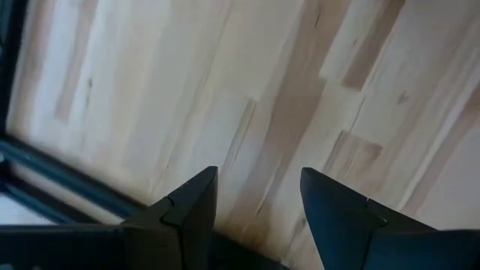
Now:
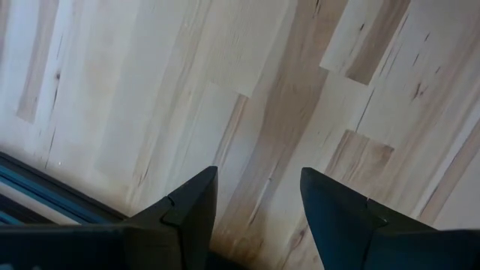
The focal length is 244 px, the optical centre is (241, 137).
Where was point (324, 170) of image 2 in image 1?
[322, 167]
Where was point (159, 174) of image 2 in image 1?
[178, 169]
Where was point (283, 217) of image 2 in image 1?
[287, 207]
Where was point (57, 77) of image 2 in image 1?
[89, 85]
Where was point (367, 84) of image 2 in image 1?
[359, 91]
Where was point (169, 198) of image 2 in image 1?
on the gripper
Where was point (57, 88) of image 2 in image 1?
[89, 94]
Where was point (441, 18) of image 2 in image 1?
[421, 36]
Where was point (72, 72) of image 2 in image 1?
[103, 80]
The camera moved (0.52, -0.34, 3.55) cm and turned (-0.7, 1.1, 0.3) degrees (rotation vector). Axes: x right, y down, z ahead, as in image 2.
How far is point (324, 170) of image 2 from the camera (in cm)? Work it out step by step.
Same point in image 1: (322, 167)
Lens distortion: small
Without the rotation = (322, 167) rotated by (0.7, -1.1, -0.3) degrees = (317, 163)
Parallax in x = 317 - 324 = -7 px, too small to triangulate
Depth by eye: about 22.3 cm
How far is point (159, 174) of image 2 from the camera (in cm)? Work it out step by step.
Same point in image 1: (178, 169)
Lens distortion: small
Without the rotation = (178, 169) rotated by (0.7, -1.1, -0.3) degrees = (173, 166)
Parallax in x = 173 - 159 = 14 px
Pixels from centre = 173 - 241 = -68 px
Depth = (focal length * move right - pixels from centre * move ahead) / parallax = (244 * 0.52 - (-68) * 3.55) / 14 = (126.88 - (-241.4)) / 14 = 368.28 / 14 = 26.3 cm
